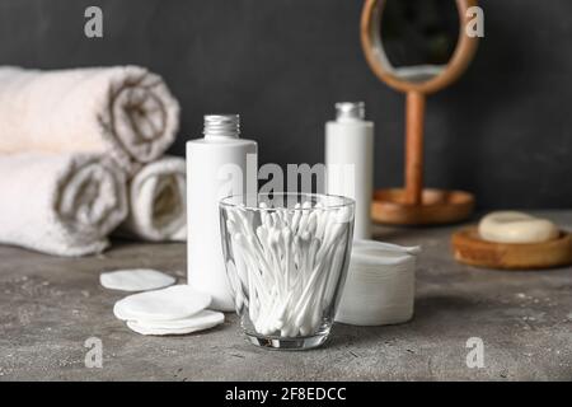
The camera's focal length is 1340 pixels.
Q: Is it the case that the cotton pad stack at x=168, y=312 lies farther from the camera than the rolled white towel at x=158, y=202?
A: Nope.
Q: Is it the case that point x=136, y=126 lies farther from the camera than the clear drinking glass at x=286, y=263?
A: Yep.
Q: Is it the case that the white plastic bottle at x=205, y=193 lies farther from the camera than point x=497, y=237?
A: Nope.
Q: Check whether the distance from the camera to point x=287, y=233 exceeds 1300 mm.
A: Nope.
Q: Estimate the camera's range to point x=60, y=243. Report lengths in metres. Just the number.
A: 1.056
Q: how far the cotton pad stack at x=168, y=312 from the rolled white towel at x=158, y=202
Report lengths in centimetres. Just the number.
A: 32.5
